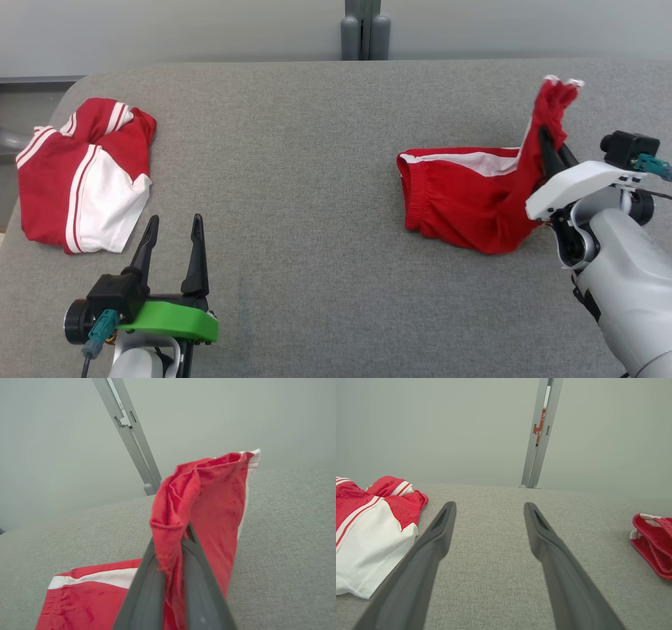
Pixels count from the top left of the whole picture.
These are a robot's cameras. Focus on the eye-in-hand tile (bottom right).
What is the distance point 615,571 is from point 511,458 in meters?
0.565

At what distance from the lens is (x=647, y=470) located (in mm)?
824

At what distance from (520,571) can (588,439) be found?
679mm

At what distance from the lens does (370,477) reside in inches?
27.54

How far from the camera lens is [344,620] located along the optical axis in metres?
0.156

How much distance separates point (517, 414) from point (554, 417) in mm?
143

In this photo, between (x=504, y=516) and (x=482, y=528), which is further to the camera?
(x=504, y=516)

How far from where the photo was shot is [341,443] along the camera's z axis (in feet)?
2.005

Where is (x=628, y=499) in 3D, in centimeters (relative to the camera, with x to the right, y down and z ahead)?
(33.5, -1.1, 49.3)

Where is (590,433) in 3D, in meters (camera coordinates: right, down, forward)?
(0.342, -0.283, 0.707)

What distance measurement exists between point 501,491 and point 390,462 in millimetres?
556

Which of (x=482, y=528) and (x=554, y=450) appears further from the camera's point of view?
(x=554, y=450)

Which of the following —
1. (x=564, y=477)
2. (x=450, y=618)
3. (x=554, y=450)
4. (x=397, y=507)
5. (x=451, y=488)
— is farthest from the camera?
(x=564, y=477)

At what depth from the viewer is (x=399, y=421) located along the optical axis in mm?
601

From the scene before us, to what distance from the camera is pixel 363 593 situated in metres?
0.169

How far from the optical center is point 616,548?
29.8cm

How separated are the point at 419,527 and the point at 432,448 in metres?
0.496

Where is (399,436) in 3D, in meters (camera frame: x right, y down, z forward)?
(-0.419, -0.271, 0.630)

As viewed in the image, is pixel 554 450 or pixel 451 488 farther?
pixel 554 450

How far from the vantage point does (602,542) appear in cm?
30.8

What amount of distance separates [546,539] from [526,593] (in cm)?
16.3

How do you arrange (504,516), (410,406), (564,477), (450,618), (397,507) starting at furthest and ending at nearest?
(564,477) → (410,406) → (504,516) → (397,507) → (450,618)

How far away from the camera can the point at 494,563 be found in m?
0.240
